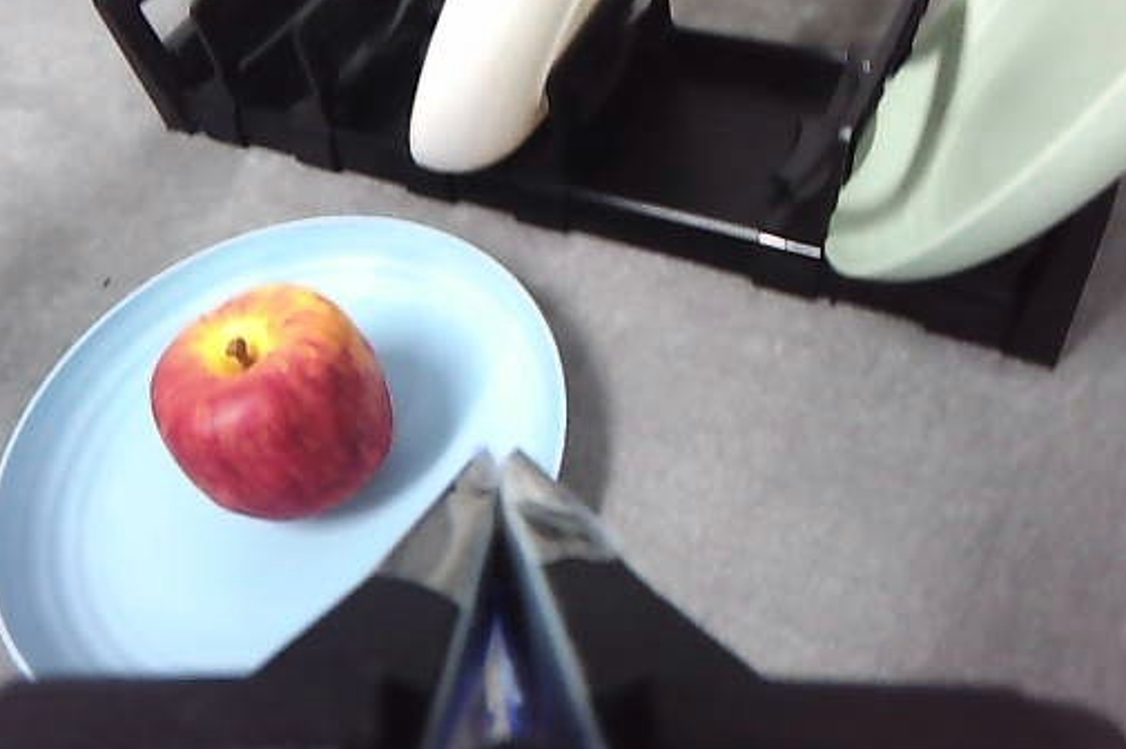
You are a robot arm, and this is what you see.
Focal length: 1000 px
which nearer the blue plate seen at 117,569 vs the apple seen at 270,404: apple
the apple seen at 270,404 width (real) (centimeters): 6.7
